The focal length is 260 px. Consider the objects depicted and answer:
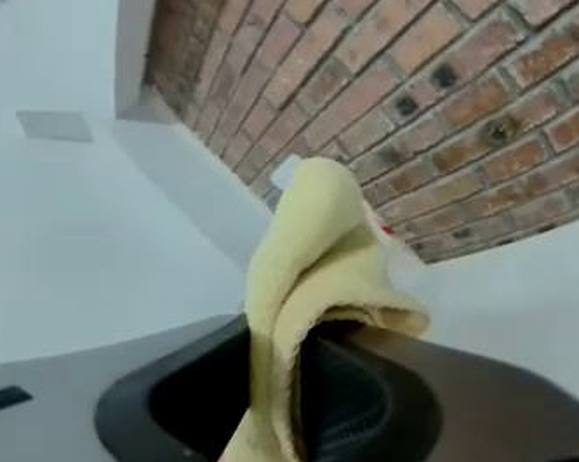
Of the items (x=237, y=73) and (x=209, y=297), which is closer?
(x=237, y=73)

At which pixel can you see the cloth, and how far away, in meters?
(308, 257), 0.100 meters

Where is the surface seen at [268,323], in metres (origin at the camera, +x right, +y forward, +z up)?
(-0.007, 0.094, -0.034)

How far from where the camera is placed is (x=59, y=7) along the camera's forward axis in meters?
0.36

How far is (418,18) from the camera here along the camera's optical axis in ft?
0.91

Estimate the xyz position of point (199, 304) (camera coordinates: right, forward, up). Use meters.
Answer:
(-0.273, 0.779, -0.233)

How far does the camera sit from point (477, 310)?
0.771 ft

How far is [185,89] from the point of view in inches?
24.00

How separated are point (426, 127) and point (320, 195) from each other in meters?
0.39

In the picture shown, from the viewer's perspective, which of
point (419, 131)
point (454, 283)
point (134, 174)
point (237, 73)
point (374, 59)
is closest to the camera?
point (454, 283)

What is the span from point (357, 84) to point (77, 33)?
67.4 centimetres

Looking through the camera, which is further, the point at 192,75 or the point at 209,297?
the point at 209,297

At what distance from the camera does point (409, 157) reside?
1.465 ft

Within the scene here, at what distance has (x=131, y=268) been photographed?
2.291 ft

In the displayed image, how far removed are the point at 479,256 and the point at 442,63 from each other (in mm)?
272

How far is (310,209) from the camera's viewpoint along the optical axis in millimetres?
101

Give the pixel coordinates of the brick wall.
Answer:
(494,6)

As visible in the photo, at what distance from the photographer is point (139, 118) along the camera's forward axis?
0.67 m

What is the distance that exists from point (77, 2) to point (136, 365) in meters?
0.73
